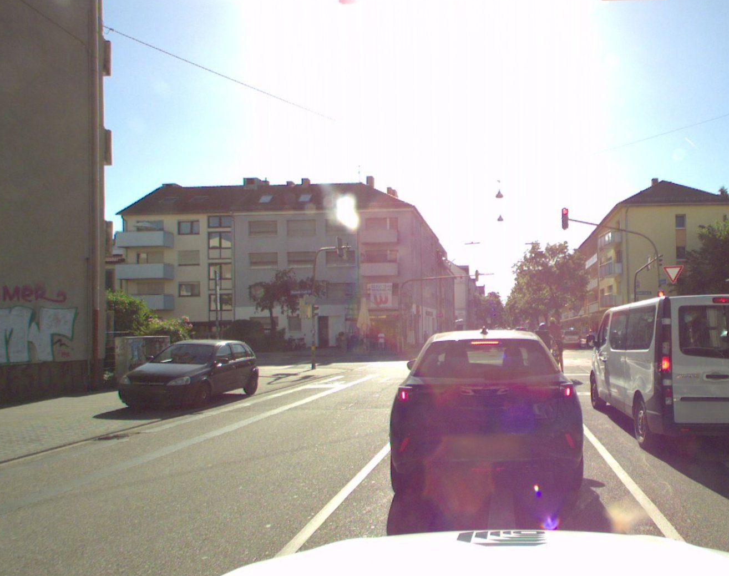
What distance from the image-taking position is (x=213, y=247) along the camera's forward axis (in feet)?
177

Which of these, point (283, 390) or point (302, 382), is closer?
point (283, 390)

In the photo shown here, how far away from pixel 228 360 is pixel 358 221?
36575 mm

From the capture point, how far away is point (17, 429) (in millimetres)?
10486

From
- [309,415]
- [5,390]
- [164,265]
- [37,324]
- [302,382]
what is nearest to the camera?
[309,415]

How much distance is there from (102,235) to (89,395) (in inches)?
175

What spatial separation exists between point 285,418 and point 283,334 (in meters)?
33.3

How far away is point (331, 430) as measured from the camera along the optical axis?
8.78 metres

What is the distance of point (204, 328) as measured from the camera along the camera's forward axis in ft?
172

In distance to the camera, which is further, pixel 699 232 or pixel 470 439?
pixel 699 232

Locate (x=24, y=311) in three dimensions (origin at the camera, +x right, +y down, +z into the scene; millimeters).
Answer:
(-7469, 597, 14616)

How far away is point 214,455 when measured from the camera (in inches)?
293

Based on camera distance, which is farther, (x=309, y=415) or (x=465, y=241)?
(x=465, y=241)

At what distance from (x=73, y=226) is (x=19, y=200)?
1.60 meters

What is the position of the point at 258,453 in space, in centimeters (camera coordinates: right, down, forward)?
(-129, 216, 746)

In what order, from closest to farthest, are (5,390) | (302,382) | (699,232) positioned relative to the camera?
1. (5,390)
2. (302,382)
3. (699,232)

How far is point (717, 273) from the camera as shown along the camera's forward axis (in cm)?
3490

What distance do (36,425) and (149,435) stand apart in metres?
2.54

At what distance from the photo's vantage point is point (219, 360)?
44.2 ft

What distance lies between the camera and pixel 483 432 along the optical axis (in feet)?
14.5

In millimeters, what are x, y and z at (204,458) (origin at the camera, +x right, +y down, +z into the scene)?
(-1902, 2132, 7336)

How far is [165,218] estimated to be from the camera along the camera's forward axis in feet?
177

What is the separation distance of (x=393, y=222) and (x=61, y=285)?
3508cm
